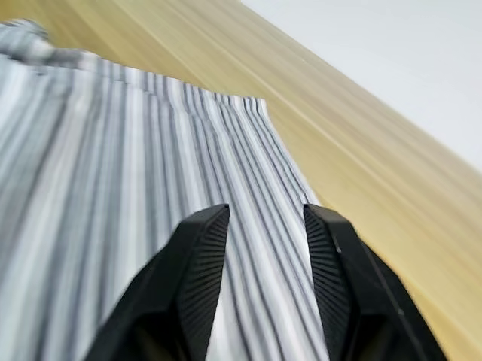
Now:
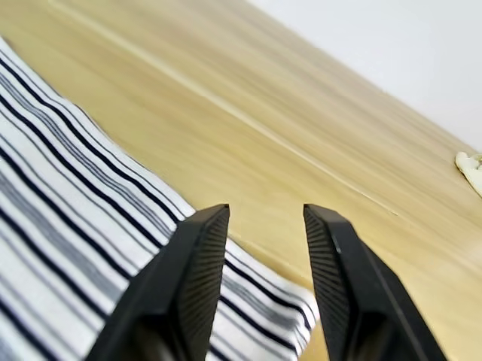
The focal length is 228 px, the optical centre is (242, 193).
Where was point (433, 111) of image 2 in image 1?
out of view
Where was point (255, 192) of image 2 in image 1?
[327, 189]
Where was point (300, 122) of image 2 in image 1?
[376, 159]
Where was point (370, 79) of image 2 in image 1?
[458, 147]
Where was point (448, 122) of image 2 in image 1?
out of view
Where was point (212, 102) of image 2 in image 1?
[308, 128]
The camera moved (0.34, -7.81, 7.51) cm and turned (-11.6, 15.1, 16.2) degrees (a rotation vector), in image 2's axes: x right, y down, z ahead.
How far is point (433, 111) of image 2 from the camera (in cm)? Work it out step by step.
In image 1: out of view, so can't triangulate
Depth ≈ 49.7 cm
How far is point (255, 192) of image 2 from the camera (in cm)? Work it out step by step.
In image 1: (327, 189)
Lens distortion: small
Corrected for the turn = (327, 189) rotated by (11.6, -15.1, -16.2) degrees = (255, 129)
Parallax in y = 129 - 192 = -63 px
Pixels from centre = 129 - 193 = -64 px
Depth = (focal length · move down - pixels from centre · move ahead) / parallax = (228 · (-7.81) - (-64) · 7.51) / (-63) = (-1780.68 - (-480.64)) / (-63) = -1300.04 / (-63) = 20.6 cm
